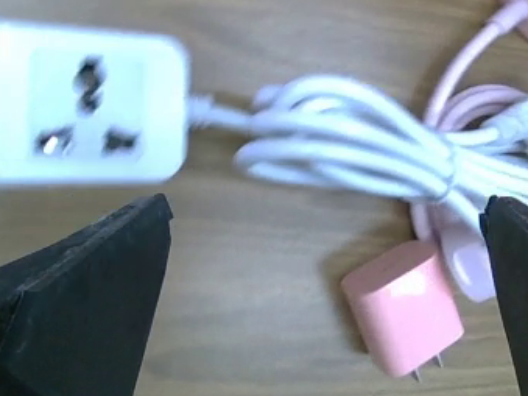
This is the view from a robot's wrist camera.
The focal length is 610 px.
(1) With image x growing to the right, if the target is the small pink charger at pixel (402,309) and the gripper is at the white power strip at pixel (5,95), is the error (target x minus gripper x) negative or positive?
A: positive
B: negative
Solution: A
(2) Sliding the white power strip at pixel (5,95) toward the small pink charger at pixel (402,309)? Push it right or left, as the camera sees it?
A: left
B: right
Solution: B
